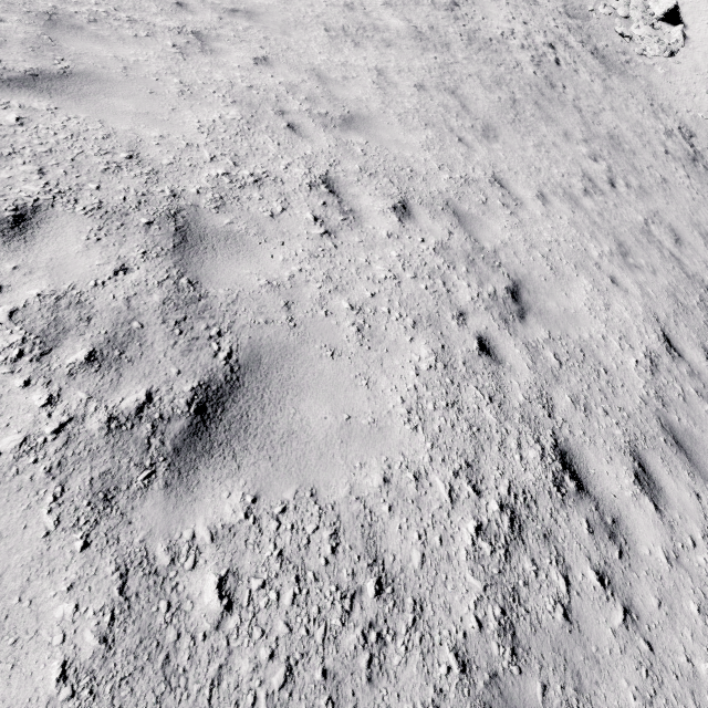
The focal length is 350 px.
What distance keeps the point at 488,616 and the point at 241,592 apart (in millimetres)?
1515

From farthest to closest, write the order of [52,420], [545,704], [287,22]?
[287,22] → [545,704] → [52,420]

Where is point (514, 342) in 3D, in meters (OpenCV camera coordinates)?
(1.86, -0.13, 4.09)

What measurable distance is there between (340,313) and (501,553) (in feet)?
7.44

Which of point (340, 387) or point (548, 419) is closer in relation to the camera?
point (340, 387)

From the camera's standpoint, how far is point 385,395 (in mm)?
2918

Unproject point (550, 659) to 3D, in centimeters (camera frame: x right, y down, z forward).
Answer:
(121, 189, 218)

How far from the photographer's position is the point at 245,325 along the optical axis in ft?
9.05

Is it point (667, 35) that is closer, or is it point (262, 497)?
point (262, 497)

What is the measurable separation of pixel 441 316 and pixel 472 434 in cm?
136

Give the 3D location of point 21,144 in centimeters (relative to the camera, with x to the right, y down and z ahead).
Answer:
(-278, -175, 296)

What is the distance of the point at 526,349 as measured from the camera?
161 inches

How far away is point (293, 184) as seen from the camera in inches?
169

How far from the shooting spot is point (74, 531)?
1.64 metres

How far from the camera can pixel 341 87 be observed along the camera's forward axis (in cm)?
700

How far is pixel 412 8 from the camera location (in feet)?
40.9

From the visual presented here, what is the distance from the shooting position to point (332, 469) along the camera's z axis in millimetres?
2342

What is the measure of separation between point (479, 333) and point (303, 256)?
2.07 meters

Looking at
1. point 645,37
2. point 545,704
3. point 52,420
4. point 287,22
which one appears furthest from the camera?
point 645,37

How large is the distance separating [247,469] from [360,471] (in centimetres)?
75

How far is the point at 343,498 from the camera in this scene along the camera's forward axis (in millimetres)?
2256

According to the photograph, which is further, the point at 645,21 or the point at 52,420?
the point at 645,21

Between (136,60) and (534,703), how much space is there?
7.62m
